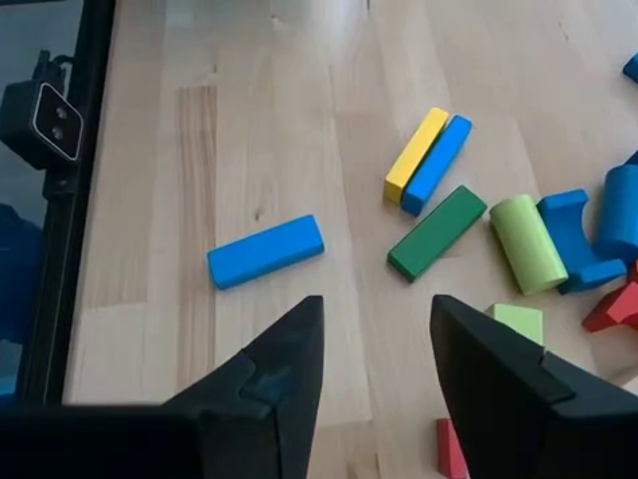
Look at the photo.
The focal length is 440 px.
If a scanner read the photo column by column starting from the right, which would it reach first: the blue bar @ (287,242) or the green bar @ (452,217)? the green bar
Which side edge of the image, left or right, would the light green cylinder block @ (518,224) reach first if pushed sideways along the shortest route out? right
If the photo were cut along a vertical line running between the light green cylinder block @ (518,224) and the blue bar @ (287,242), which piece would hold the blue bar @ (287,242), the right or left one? left
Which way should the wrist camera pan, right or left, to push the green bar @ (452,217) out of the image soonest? left
